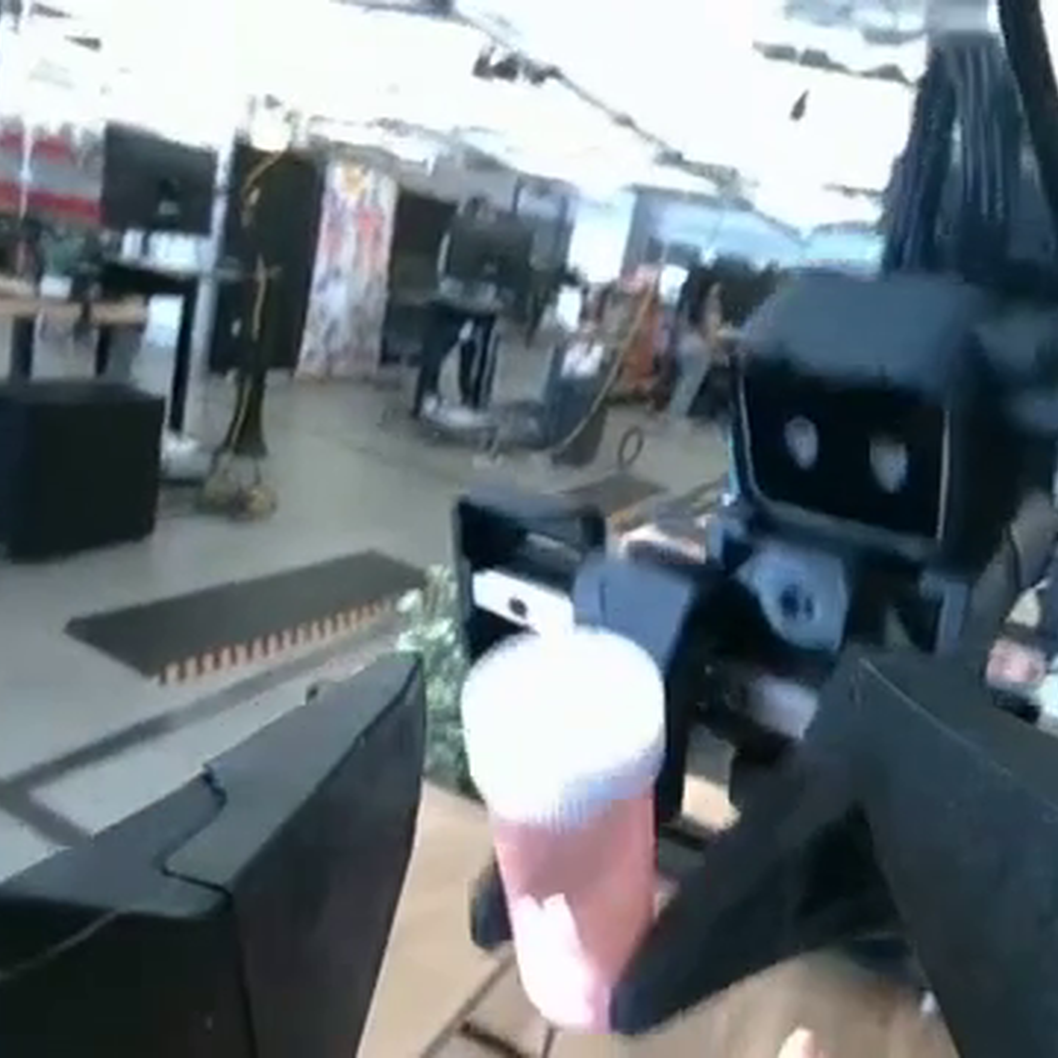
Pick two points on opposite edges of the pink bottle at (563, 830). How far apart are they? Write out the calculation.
Actual size ≈ 2.4 cm
Endpoints: (492, 830), (653, 830)
Size in the image = 653 − 492 = 161 px
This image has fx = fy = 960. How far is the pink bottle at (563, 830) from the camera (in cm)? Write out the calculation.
Distance = focal length × actual size / size in the image = 960 × 2.4 / 161 = 14.3 cm
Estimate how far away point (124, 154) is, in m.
3.597
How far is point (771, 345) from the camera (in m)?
0.188
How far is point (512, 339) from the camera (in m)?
5.735
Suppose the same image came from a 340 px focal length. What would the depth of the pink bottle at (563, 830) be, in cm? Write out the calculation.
Distance = focal length × actual size / size in the image = 340 × 2.4 / 161 = 5.1 cm
